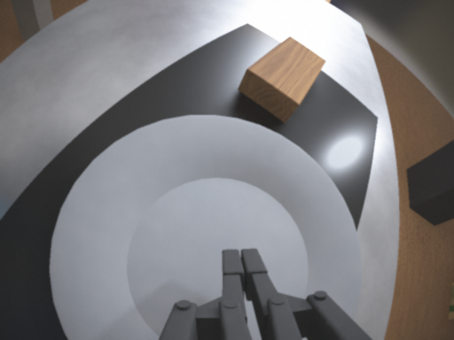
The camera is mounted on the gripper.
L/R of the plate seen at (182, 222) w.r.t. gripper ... left
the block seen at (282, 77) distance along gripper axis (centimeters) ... 7.1
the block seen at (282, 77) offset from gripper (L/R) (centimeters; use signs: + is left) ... -4.6
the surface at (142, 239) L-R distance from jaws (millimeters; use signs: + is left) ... +59
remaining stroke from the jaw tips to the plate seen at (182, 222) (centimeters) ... 1.9
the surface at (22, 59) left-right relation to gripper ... left
